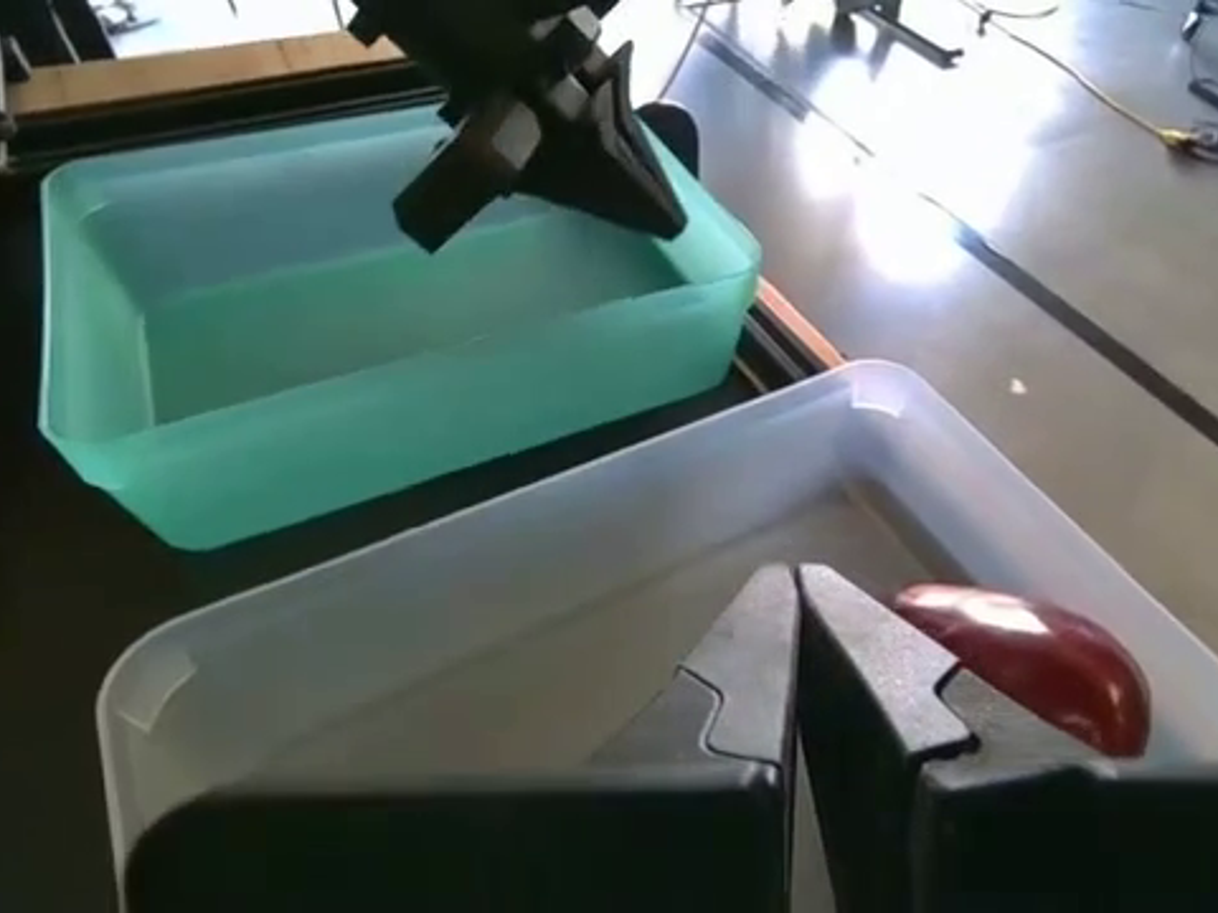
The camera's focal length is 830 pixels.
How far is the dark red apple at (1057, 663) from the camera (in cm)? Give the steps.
Actual size ≈ 6.7 cm
Endpoints: (934, 586), (1151, 722)
Apparent size = √((1151 − 934)² + (722 − 586)²) = 256 px
Depth = focal length × actual size ÷ apparent size = 830 × 6.7 ÷ 256 = 21.7 cm
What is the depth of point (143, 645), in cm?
20.4
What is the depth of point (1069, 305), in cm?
194.1
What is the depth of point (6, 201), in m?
0.441
